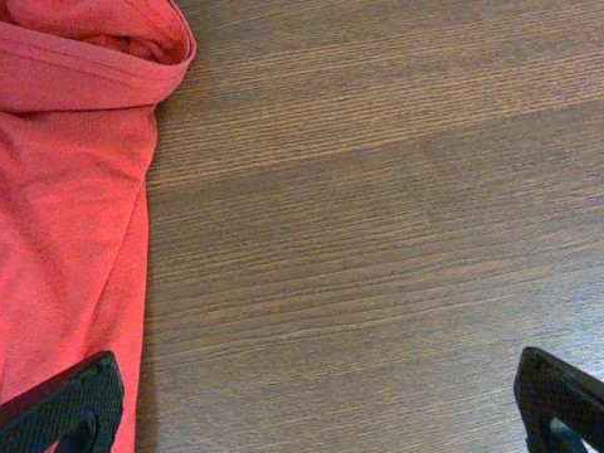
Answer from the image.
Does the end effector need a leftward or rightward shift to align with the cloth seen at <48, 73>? Easy: left.
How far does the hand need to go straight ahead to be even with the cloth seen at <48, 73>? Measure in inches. 6.2 in ahead.
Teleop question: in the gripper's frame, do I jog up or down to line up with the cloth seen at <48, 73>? It's up in the gripper's frame.
